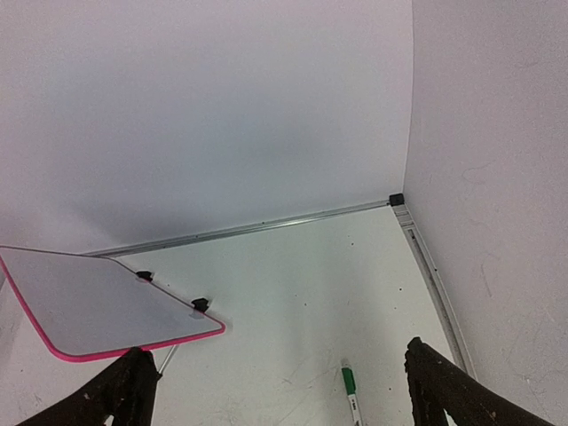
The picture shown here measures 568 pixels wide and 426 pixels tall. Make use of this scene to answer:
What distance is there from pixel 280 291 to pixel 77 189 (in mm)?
484

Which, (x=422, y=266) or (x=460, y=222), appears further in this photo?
(x=422, y=266)

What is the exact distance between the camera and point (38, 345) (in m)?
0.499

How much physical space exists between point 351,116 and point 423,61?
0.519ft

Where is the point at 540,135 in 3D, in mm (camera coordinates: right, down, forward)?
(238, -71, 200)

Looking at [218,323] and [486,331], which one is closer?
[486,331]

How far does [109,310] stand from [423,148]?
21.80 inches

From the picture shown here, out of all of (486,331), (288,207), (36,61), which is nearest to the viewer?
(486,331)

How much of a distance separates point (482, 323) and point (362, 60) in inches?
17.00

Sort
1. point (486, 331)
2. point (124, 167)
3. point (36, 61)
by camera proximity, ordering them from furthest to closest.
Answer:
1. point (124, 167)
2. point (36, 61)
3. point (486, 331)

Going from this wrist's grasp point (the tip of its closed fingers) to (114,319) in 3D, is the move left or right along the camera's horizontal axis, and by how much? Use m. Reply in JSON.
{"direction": "left", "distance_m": 0.214}

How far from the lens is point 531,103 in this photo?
0.658ft

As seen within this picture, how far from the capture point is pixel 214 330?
42.3cm

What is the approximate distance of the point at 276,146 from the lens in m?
0.536

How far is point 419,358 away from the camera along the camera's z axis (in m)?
0.086

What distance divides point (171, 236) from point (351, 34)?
559 mm

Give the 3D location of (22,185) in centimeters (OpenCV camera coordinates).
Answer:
(-60.0, -6.8, 54.5)

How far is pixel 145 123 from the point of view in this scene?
48.5 cm

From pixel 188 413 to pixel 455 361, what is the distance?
406 mm

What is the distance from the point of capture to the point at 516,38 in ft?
0.622

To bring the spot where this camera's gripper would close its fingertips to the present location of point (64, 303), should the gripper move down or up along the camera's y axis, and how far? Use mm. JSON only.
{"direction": "down", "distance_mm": 65}

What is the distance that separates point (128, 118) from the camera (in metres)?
0.475

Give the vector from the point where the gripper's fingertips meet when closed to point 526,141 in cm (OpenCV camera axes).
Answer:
(23.8, -12.1, 12.8)

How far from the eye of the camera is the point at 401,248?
20.77 inches

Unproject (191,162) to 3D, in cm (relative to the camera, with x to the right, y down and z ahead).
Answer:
(-16.0, -9.5, 54.9)

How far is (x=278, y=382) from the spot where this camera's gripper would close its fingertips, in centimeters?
36.6
